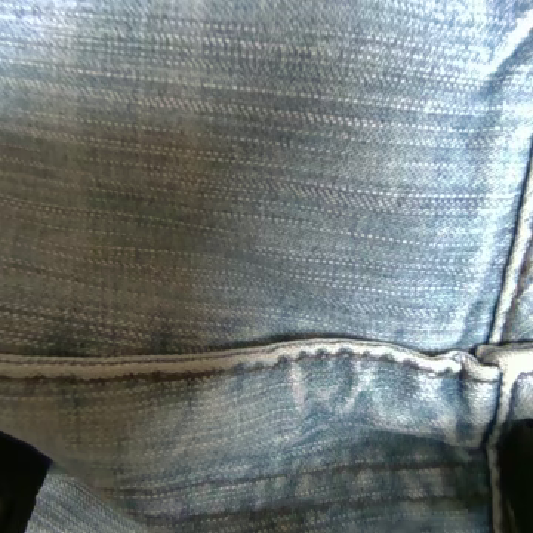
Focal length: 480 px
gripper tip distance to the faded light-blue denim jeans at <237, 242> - 4 cm
